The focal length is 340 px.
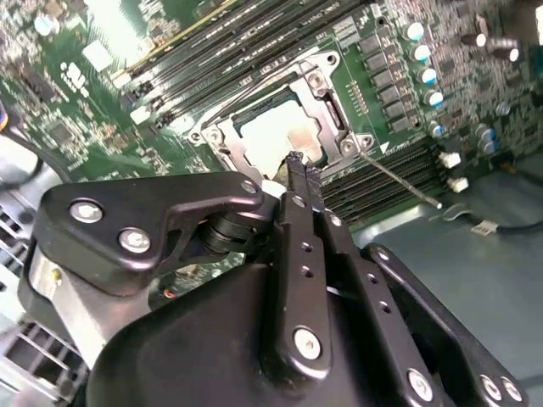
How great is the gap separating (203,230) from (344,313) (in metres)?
0.050

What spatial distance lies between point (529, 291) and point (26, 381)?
294 mm

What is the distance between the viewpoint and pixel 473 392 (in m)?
0.075

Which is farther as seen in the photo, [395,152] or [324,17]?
[395,152]

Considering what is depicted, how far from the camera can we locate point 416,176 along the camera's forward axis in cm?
22.6

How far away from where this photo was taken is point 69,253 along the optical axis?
66 mm

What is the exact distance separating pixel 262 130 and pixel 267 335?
155 millimetres

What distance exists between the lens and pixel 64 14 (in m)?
0.179

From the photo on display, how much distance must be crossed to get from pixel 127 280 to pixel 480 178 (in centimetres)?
24.0

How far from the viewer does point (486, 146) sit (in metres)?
0.209

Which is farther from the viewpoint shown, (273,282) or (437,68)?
(437,68)

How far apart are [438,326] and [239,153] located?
0.494ft

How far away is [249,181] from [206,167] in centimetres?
11.7

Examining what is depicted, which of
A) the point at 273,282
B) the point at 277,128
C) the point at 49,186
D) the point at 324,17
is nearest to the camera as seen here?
the point at 273,282

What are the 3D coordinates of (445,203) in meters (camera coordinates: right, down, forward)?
(0.120, 0.001, 0.229)

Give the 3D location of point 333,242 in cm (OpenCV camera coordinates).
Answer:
(2.0, 1.3, 10.9)

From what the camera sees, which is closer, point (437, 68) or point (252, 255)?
point (252, 255)

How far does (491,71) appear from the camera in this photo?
7.67 inches

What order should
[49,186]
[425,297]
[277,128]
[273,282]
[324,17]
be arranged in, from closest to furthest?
1. [273,282]
2. [425,297]
3. [324,17]
4. [277,128]
5. [49,186]

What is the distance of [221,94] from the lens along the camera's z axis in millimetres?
199

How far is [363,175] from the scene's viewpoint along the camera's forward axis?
225 millimetres

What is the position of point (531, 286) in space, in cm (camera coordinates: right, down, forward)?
(12.6, 4.1, 16.1)

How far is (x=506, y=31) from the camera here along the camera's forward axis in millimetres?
183
